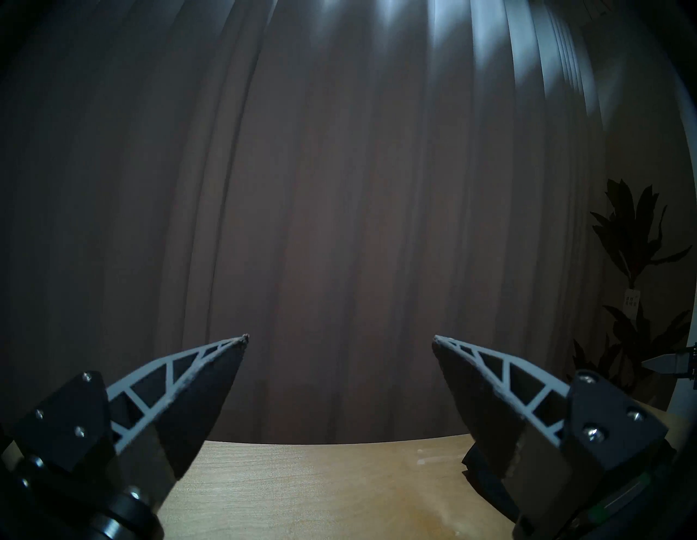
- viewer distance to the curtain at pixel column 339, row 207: 34 inches
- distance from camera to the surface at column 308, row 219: 33 inches
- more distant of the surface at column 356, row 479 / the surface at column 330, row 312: the surface at column 330, row 312
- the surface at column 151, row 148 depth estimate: 28 inches
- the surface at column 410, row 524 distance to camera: 8 inches
